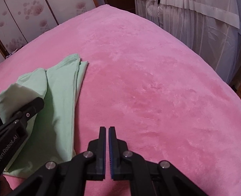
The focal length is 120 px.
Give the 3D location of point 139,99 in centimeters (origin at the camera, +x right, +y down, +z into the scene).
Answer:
(2.8, 0.2, 17.6)

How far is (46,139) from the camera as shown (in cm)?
15.4

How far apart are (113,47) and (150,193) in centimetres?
30.6

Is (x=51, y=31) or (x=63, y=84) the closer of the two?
(x=63, y=84)

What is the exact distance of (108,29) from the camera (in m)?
0.392

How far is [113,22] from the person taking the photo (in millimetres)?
436

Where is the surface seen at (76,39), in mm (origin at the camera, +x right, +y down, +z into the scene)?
(-176, -241, 427)

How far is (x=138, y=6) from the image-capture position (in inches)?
51.36

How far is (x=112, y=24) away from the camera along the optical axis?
42.4cm

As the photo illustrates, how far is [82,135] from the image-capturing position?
0.522ft

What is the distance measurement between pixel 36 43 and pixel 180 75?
1.058m

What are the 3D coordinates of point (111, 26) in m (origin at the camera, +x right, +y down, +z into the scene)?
(-0.030, -0.272, 0.404)

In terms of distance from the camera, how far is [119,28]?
369 mm

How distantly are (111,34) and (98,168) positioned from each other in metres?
0.377

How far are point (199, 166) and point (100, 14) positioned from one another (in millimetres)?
872

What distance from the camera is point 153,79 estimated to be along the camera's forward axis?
0.194 metres

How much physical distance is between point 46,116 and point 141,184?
0.640 ft

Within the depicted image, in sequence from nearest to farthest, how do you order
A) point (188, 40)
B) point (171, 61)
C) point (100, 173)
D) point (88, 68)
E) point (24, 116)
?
point (100, 173) → point (24, 116) → point (171, 61) → point (88, 68) → point (188, 40)

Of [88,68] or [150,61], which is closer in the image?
[150,61]

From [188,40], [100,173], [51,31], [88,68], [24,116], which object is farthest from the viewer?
[51,31]

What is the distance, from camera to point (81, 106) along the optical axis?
0.193 meters

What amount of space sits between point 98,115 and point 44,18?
2.181 m

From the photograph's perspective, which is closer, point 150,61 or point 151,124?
point 151,124
